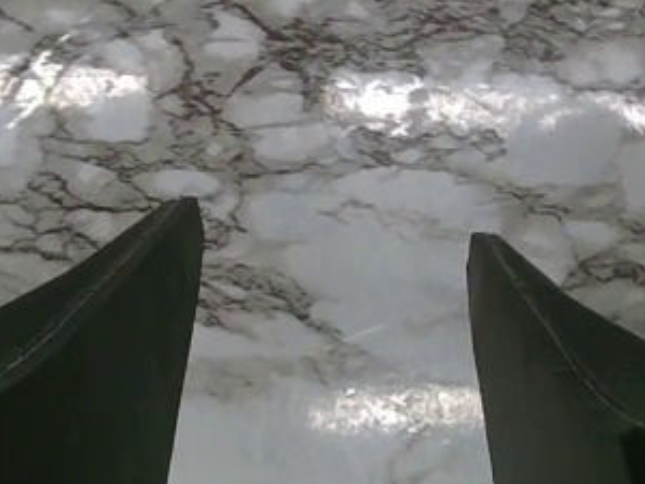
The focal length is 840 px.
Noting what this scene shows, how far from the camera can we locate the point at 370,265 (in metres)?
0.299

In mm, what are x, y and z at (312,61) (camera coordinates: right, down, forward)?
(-3, -62, 284)

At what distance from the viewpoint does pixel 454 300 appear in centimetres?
30.8

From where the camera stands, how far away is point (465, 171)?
30.2cm

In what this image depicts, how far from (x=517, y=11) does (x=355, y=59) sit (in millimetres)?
64

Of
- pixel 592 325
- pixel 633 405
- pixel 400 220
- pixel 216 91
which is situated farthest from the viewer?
pixel 400 220

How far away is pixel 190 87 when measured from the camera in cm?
27.6

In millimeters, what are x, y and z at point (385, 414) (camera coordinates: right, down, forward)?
(23, 60, 307)

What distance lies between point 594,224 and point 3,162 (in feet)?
0.690

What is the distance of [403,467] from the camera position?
0.311 meters

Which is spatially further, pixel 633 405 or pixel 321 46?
pixel 321 46

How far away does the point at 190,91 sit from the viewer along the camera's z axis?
0.277 metres

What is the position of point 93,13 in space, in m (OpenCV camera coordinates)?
(-0.073, -0.073, 0.266)

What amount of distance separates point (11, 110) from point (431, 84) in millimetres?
140

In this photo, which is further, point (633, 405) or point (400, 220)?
point (400, 220)

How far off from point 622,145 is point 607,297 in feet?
0.193

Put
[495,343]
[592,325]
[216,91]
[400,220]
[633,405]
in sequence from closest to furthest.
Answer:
1. [633,405]
2. [592,325]
3. [495,343]
4. [216,91]
5. [400,220]

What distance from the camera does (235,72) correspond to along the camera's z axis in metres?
0.279

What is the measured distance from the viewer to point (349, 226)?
0.295m

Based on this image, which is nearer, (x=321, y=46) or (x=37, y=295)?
(x=37, y=295)

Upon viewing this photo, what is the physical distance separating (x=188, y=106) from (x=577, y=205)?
0.148 meters

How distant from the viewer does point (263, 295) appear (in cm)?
29.1

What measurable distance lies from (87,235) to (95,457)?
0.175 metres
